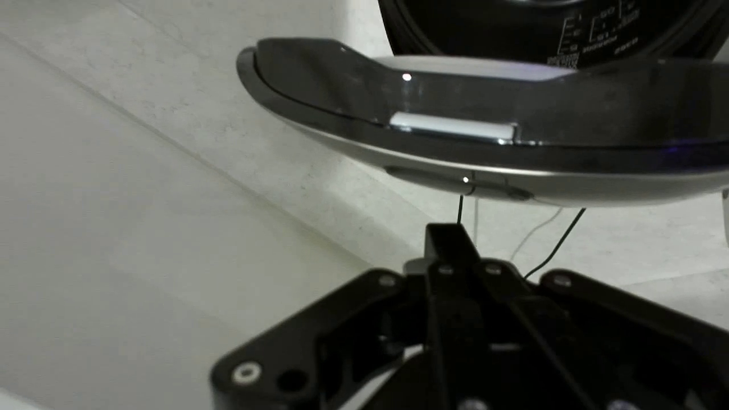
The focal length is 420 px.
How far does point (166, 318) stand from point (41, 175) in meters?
0.26

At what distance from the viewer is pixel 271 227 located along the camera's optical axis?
70.8 centimetres

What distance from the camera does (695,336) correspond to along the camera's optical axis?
96 mm

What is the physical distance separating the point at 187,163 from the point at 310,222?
22.8 centimetres

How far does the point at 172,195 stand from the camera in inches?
25.29

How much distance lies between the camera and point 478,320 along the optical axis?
0.10m

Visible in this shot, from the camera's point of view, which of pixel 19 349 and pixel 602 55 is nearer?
pixel 602 55

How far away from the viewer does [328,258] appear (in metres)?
0.74

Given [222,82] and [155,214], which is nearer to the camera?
[155,214]

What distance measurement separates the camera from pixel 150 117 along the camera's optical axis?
669mm

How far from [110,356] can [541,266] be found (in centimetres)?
72.0

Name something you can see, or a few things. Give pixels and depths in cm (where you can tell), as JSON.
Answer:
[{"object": "lid", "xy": [483, 156]}, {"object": "dark inner pot", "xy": [495, 28], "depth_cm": 37.7}]

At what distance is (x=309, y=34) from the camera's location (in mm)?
587

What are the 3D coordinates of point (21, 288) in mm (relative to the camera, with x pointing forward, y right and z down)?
(484, -400, 95)

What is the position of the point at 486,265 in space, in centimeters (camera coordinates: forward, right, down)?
(12.9, 3.7, 1.8)

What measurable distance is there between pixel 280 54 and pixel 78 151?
57.3 centimetres

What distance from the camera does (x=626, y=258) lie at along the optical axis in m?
0.71

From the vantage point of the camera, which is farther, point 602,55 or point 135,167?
point 135,167
